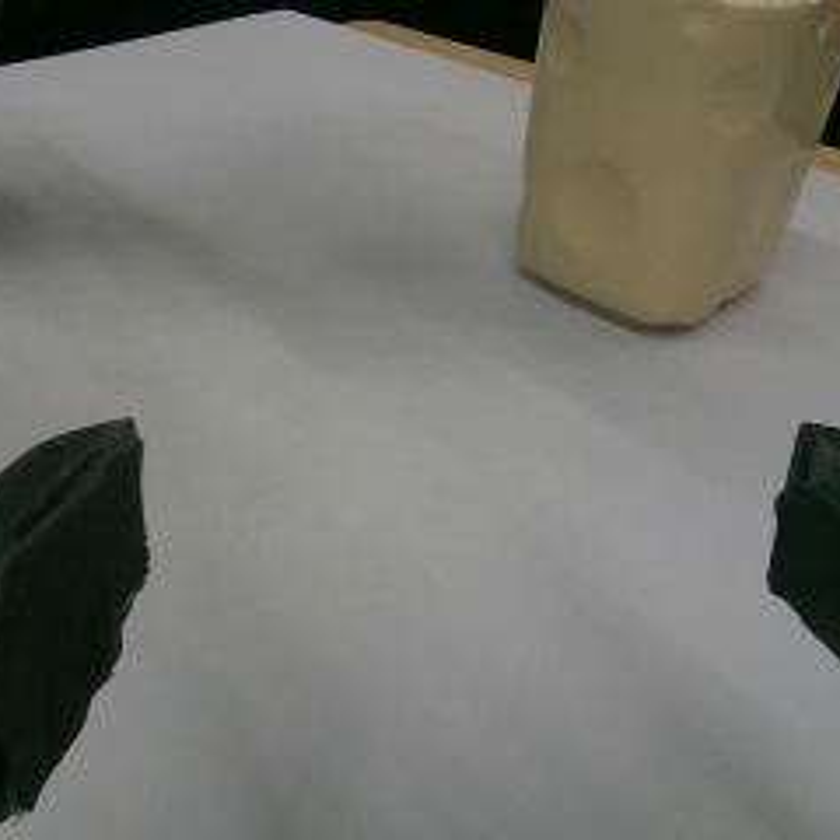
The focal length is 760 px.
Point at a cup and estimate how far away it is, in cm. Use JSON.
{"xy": [673, 148], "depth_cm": 22.9}
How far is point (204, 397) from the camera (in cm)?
24.6
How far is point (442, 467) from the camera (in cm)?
22.1
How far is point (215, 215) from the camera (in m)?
0.346
